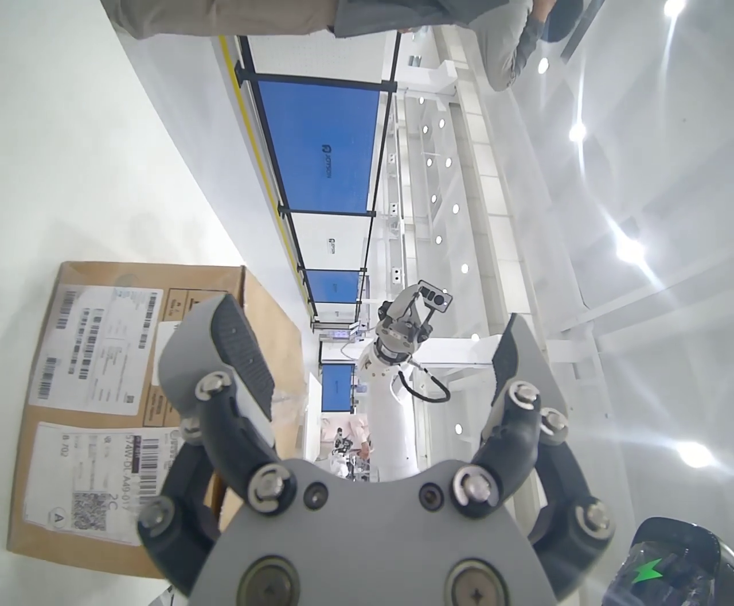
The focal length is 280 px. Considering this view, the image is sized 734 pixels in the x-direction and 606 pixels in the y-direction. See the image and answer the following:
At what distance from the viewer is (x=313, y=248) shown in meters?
3.817

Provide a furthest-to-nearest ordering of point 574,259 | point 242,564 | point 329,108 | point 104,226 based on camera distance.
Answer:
point 574,259, point 329,108, point 104,226, point 242,564

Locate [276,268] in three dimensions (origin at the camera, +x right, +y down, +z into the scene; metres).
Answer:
(-1.139, -0.398, 3.165)

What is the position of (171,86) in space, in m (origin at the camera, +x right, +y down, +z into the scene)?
(-0.957, -1.015, 1.198)

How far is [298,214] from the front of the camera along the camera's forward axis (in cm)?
321.8

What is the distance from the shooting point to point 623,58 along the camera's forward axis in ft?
10.353

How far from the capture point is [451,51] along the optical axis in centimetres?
568.0

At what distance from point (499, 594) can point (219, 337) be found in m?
0.088

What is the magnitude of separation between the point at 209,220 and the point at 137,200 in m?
0.165

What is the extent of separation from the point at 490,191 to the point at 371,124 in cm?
407.5

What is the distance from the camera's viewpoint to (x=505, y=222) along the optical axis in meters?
5.370

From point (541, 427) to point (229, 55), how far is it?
8.370 feet

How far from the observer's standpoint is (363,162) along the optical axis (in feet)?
8.550

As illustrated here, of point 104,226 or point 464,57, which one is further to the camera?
point 464,57

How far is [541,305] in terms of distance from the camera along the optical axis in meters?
4.971

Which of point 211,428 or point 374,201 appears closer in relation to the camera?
point 211,428

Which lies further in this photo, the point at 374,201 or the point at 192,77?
the point at 374,201

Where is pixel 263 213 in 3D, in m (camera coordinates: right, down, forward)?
(-1.070, -0.868, 2.613)

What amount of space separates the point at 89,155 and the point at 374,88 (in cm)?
233.8

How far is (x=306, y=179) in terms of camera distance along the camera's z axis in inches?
109.27

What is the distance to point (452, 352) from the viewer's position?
5.247m

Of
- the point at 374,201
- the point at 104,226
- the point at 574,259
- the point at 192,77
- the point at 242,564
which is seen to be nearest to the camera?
the point at 242,564

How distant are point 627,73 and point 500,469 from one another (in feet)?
17.905
